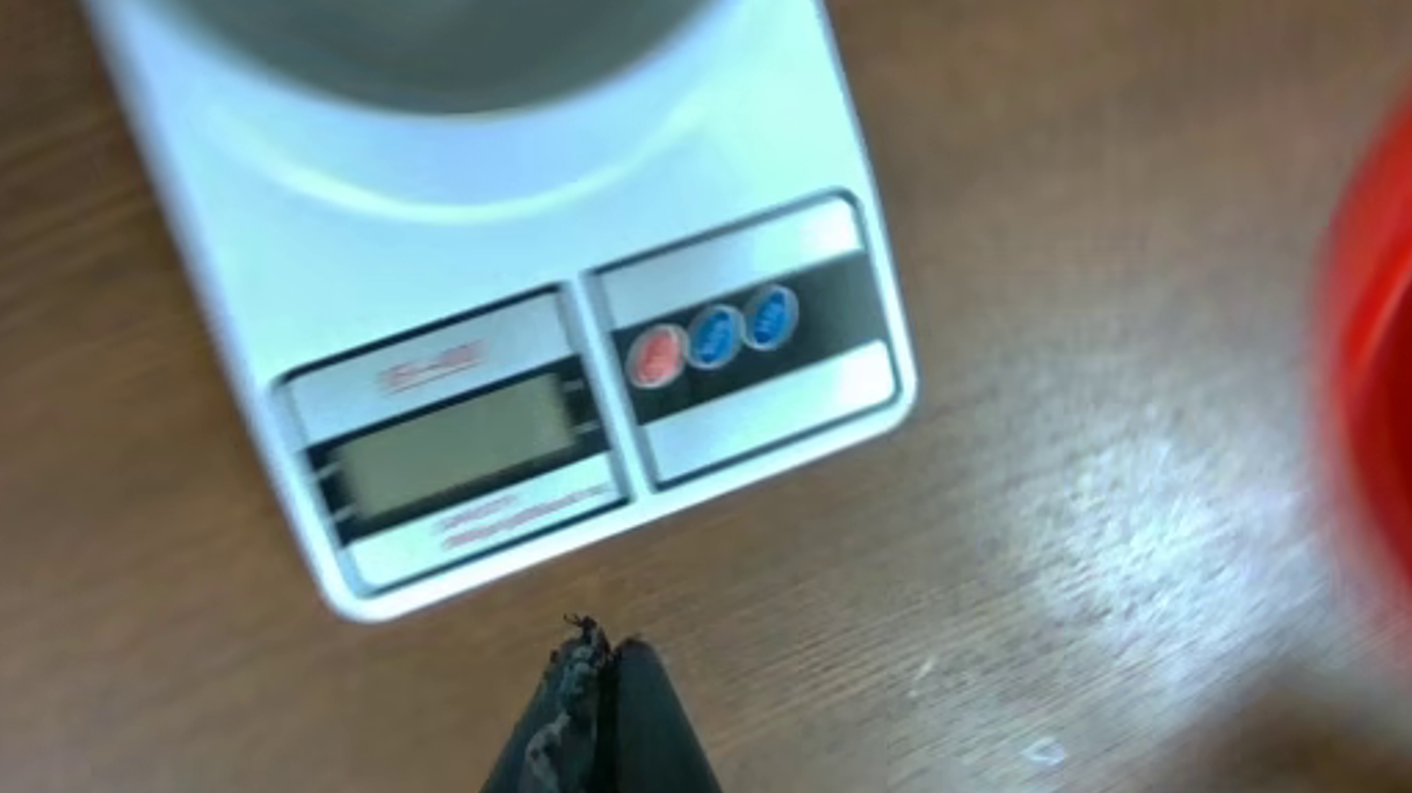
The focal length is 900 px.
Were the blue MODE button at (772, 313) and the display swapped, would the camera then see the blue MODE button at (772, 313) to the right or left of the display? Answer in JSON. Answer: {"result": "left"}
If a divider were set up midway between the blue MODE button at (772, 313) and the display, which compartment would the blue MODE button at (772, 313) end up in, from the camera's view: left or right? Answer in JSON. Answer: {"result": "right"}
